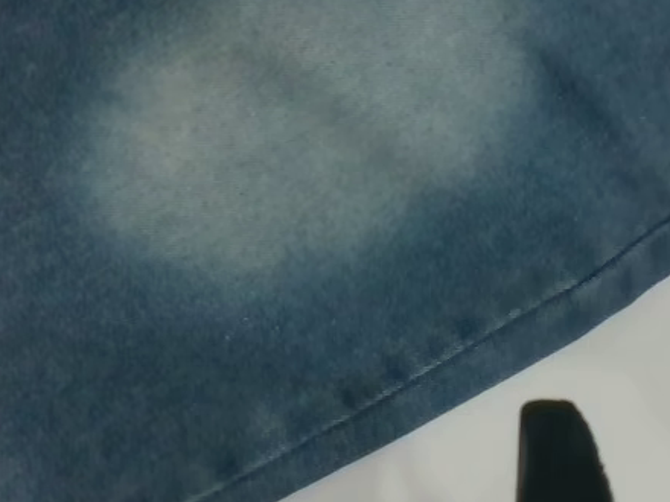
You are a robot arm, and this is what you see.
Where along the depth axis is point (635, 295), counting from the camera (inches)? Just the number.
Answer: 11.3
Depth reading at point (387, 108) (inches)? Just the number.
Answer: 10.2
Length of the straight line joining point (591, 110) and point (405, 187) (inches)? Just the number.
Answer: 2.5
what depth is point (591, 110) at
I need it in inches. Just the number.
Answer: 10.9
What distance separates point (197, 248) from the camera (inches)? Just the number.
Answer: 9.8
